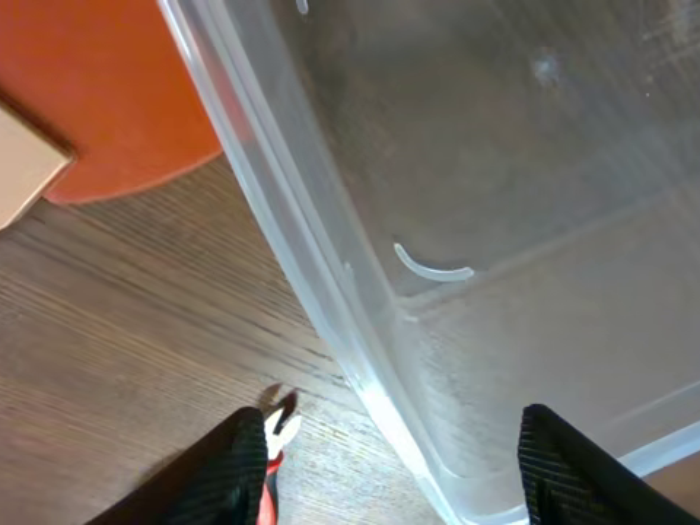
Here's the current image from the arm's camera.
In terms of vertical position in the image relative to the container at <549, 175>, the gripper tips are further down.
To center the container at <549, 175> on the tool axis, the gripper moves 65 millimeters to the right and 18 millimeters up.
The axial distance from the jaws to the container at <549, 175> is 125 millimeters.
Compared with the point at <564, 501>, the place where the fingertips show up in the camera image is higher.
